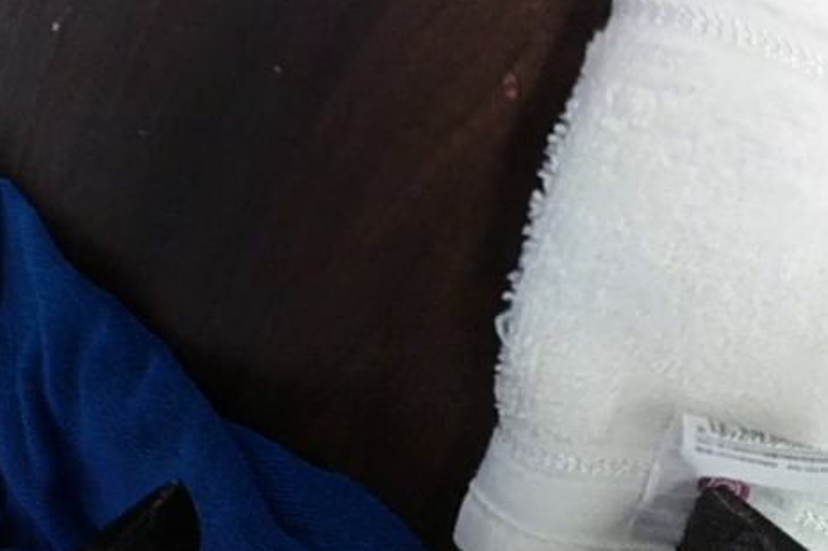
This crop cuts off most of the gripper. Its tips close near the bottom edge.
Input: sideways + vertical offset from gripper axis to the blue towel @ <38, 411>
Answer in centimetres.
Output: left 12.2 centimetres, down 2.7 centimetres
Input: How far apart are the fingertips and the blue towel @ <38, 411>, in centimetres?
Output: 13.3 centimetres
